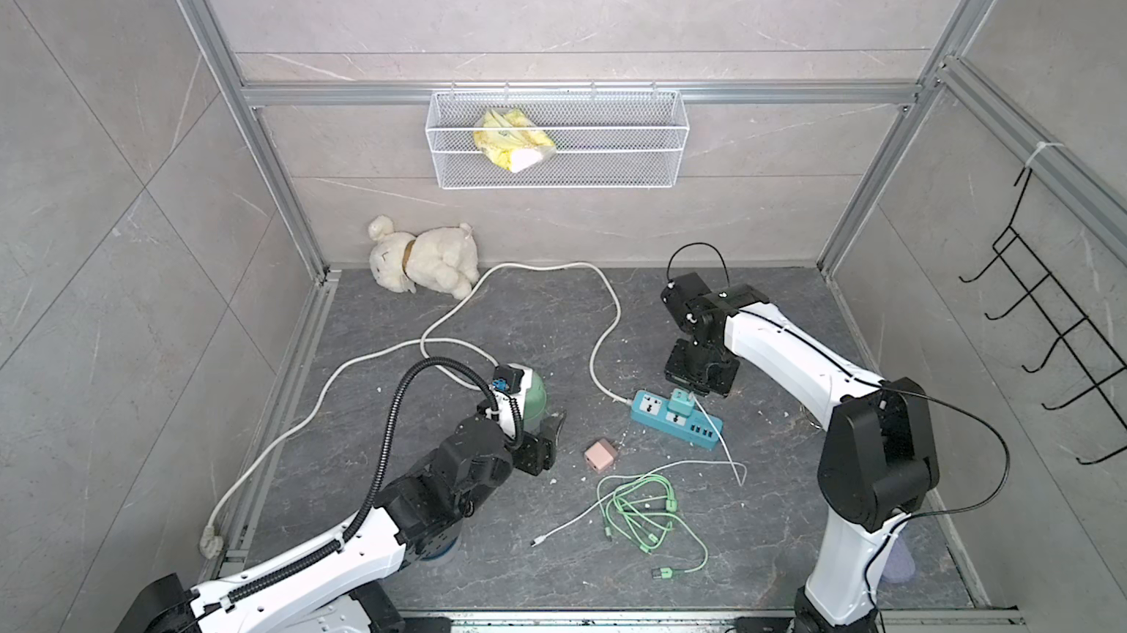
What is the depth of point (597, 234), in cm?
121.9
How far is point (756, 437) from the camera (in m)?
0.964
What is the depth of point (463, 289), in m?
1.154
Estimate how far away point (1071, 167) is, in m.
0.679
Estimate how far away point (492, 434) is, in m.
0.594
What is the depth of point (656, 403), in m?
0.977
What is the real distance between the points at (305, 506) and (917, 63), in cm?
128.4
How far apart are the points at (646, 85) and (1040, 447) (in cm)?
80.2
